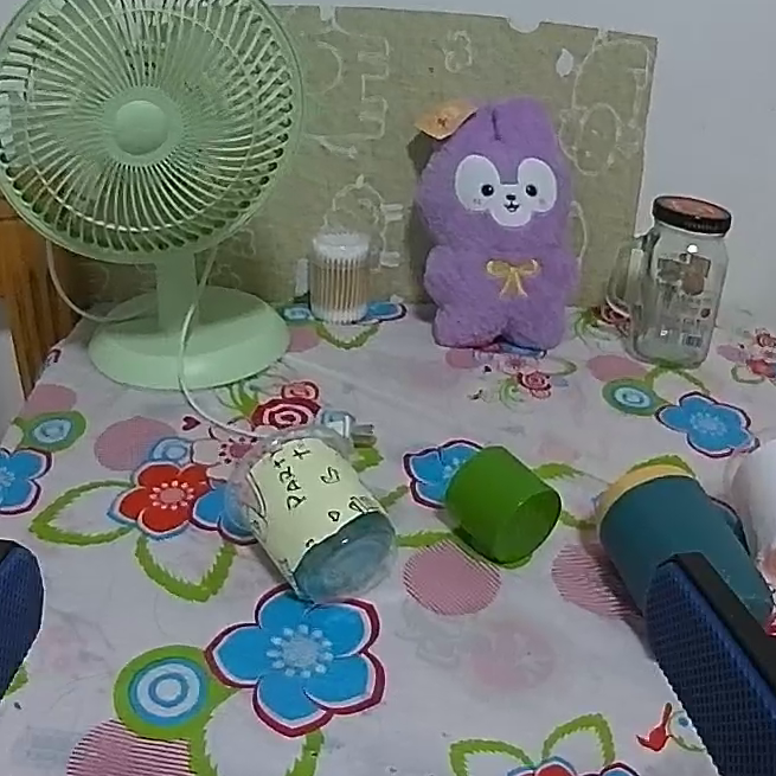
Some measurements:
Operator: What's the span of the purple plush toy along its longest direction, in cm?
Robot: 21.0
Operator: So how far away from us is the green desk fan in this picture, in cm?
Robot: 42.5
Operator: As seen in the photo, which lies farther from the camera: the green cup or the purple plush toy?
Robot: purple plush toy
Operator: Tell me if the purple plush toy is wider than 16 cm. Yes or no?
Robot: no
